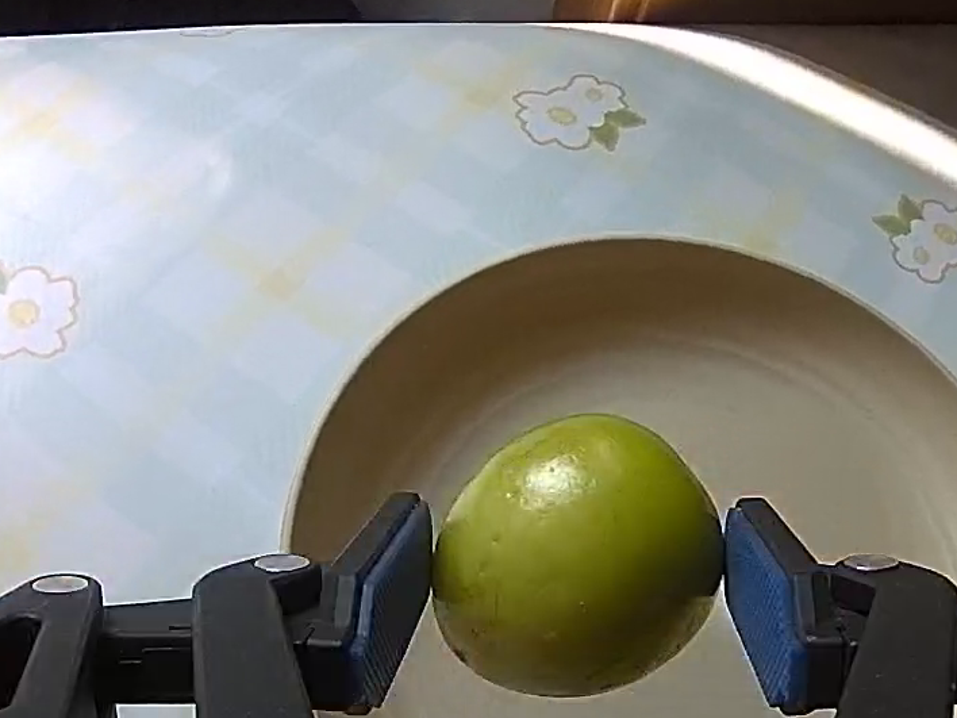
I want to know how far the green apple seen at (579, 556) is from the beige shallow fruit bowl seen at (790, 391).
A. 94 mm
B. 276 mm
C. 161 mm
=> C
Would the green apple seen at (579, 556) go between two walls 20 mm apart?
A. Yes
B. No
=> B
Between the green apple seen at (579, 556) and the beige shallow fruit bowl seen at (790, 391), which is at greater depth?
A. the beige shallow fruit bowl
B. the green apple
=> A
